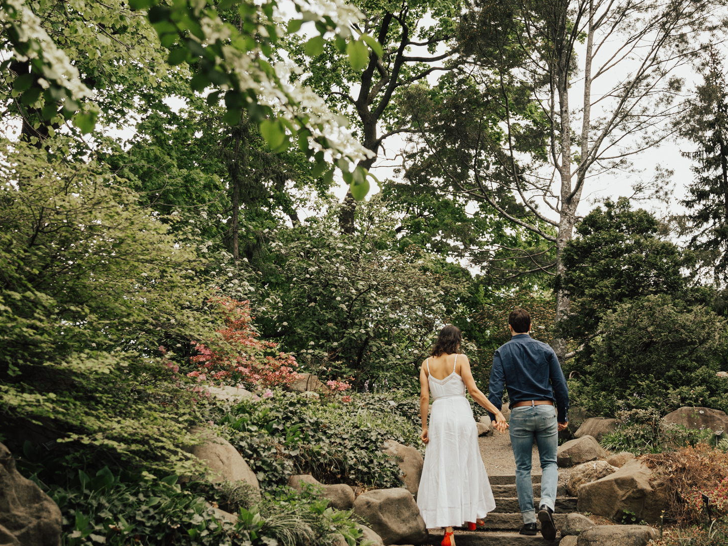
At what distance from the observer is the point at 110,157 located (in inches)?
557

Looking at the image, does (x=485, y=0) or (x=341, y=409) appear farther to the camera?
(x=485, y=0)

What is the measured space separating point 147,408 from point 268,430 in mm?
2251

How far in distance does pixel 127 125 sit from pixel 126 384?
13.0 m

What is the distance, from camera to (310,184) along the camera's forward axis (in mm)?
17574

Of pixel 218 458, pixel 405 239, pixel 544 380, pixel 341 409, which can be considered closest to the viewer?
pixel 218 458

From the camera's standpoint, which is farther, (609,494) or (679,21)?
(679,21)

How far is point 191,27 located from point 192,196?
14287 millimetres

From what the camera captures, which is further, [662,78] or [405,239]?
[405,239]

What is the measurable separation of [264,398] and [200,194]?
9692mm

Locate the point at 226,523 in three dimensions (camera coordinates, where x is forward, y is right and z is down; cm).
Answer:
(440, -101, 182)

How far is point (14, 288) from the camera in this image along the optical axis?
4.11m

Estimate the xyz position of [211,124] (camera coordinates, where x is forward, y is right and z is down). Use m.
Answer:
(14.98, -3.80, -3.71)

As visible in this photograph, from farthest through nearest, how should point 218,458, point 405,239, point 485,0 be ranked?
point 405,239
point 485,0
point 218,458

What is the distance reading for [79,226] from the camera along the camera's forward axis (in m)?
4.36

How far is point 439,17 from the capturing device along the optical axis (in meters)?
20.9

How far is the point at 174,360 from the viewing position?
18.2 ft

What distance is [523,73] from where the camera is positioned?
17308mm

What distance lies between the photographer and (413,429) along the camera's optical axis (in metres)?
9.28

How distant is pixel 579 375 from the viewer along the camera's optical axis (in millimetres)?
12417

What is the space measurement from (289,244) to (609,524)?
9212 mm

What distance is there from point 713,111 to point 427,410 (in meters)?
15.4

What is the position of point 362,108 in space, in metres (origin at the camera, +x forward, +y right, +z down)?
(20.35, -0.06, -5.46)
